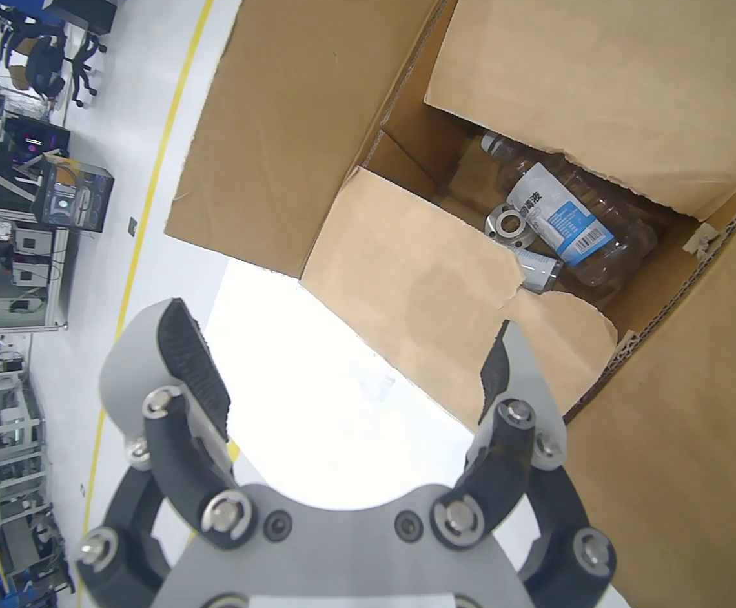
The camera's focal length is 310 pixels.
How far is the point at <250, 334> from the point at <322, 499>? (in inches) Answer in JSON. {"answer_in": 12.3}
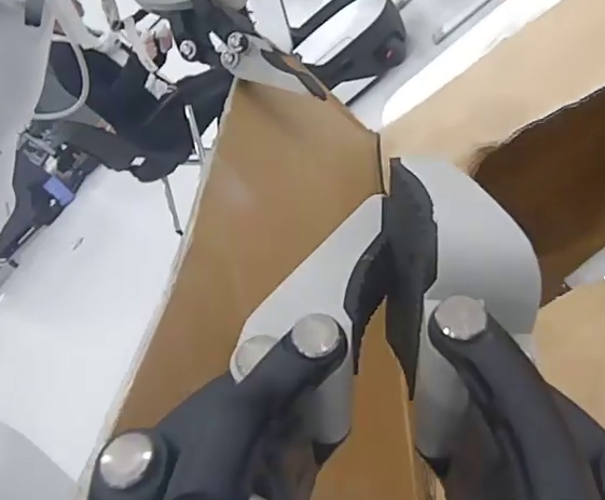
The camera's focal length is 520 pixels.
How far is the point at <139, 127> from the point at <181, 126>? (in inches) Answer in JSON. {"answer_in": 6.3}
